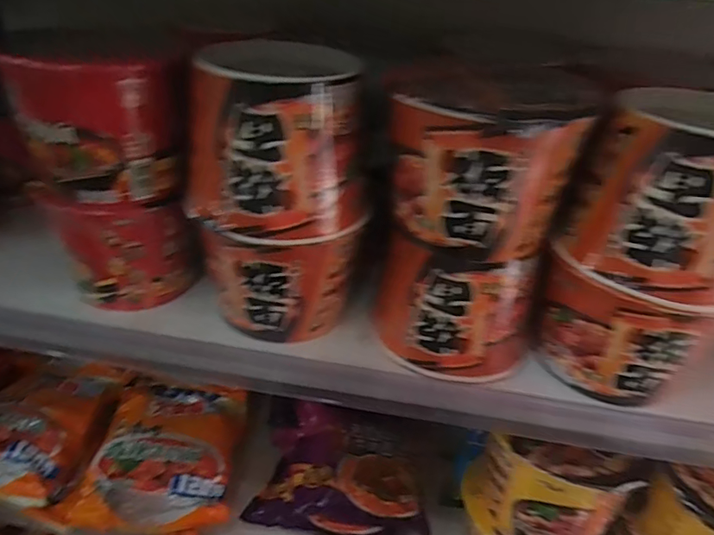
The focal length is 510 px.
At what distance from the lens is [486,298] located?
377 millimetres

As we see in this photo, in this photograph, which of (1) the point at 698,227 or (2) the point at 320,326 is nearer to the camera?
(1) the point at 698,227

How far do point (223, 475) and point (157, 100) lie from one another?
41.4 cm

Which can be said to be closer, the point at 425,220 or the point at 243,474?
the point at 425,220

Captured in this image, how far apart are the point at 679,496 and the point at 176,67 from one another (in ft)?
1.69

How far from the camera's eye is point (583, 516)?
1.432 ft

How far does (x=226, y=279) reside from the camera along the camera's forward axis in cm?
40.0

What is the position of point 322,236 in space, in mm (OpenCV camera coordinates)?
(-25, -22, 374)

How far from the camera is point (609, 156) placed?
0.34 metres

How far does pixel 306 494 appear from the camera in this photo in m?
0.56

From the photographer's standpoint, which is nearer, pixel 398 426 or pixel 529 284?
pixel 529 284

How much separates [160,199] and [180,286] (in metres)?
0.10

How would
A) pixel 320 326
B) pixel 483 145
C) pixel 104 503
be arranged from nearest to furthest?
1. pixel 483 145
2. pixel 320 326
3. pixel 104 503

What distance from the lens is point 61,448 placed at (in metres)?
0.58

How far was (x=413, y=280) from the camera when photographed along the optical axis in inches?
15.44

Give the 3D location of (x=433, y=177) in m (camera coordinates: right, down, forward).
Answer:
(0.049, -0.057, 0.325)

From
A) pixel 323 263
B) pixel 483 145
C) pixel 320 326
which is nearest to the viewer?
pixel 483 145

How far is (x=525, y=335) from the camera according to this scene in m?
0.42

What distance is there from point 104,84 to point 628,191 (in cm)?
37.4

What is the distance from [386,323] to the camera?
0.43 meters

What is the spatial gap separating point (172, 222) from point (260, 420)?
1.141 feet

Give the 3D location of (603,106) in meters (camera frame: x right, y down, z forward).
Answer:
(0.157, -0.103, 0.325)

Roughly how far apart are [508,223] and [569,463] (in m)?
0.23
